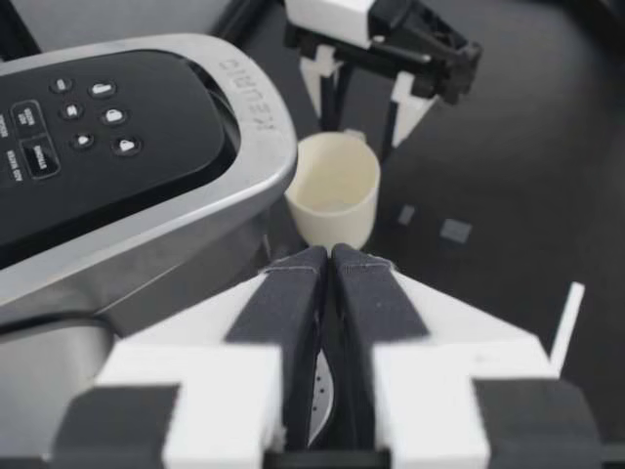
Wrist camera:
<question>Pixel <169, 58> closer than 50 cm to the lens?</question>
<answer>Yes</answer>
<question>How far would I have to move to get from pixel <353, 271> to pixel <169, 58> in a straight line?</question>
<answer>18.2 cm</answer>
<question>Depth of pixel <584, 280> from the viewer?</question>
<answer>49.6 cm</answer>
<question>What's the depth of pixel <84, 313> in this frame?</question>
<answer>22.2 cm</answer>
